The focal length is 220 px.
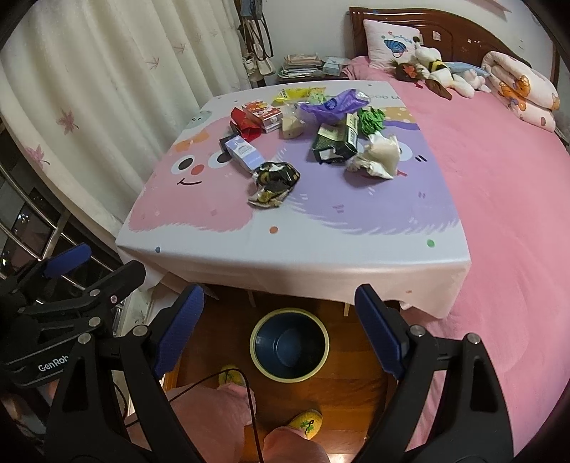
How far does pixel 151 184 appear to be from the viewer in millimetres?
476

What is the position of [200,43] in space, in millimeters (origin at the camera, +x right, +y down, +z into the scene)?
(-351, -782, 665)

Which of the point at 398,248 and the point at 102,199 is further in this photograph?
the point at 102,199

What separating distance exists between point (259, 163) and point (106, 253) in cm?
72.7

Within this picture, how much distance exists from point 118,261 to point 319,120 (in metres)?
0.871

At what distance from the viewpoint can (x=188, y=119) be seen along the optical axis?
708mm

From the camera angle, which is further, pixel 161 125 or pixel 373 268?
pixel 161 125

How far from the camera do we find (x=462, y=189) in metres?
0.428

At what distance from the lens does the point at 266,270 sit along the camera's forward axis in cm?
30.4

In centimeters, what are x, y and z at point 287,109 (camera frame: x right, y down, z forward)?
(1.6, -26.4, 46.5)

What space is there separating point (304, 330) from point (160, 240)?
2.154 feet

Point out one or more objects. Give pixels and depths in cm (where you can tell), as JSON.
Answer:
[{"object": "cartoon-print table", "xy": [321, 228], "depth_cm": 30.5}, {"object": "crumpled black-and-yellow wrapper", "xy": [274, 180], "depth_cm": 31.4}, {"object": "pink sheet", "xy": [506, 199]}, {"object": "red box", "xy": [255, 119], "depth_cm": 46.7}, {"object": "pale blue carton", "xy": [244, 151], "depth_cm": 39.0}, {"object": "purple bag", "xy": [331, 103], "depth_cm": 36.1}]

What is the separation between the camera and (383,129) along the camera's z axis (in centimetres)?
41.2

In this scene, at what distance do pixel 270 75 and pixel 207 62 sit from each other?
26.18 inches

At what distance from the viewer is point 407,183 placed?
31.5 cm

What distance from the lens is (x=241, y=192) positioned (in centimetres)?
38.0

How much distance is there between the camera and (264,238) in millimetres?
315

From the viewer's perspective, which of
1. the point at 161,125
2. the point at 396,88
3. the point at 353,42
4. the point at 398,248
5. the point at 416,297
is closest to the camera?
the point at 398,248
